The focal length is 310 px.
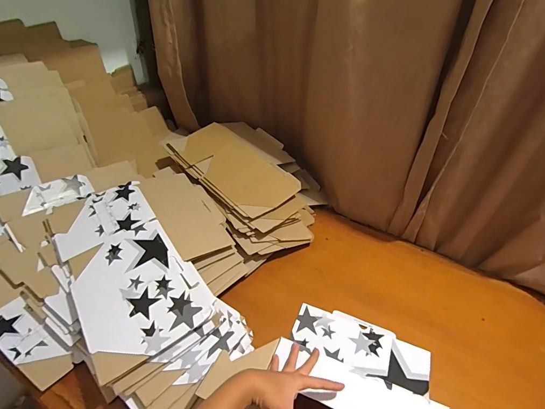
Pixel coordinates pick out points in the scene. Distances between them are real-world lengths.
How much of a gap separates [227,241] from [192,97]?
0.56m

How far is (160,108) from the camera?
1068mm

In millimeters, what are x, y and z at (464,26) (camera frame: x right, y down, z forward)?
(339, -314, 543)

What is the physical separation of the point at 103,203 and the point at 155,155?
31.9 cm

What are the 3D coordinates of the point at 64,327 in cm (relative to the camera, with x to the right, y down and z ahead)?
(-39.4, 23.3, 58.3)

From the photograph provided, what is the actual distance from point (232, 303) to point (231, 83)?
69.5 cm

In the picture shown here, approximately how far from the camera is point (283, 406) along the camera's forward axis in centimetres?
38.9

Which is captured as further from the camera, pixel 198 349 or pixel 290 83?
pixel 290 83

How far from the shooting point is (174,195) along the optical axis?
2.527 feet

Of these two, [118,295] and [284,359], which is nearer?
[284,359]

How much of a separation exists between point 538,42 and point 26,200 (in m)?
1.04

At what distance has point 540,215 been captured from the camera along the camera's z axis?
2.094 feet

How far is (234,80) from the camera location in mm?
985

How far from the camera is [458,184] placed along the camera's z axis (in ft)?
2.34

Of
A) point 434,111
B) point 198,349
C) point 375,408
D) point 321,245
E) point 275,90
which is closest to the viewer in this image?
point 375,408

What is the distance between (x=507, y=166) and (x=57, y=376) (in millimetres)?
963

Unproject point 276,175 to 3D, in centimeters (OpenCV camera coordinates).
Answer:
(1.0, -7.9, 84.1)

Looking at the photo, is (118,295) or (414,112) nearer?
(118,295)

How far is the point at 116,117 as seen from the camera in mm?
911

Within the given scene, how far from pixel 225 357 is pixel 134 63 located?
3.115ft

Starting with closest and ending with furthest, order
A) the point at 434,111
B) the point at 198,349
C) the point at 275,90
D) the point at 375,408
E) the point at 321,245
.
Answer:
the point at 375,408 → the point at 198,349 → the point at 434,111 → the point at 321,245 → the point at 275,90

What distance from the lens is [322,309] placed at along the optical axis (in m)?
0.70

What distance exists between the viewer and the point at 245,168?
86.1cm
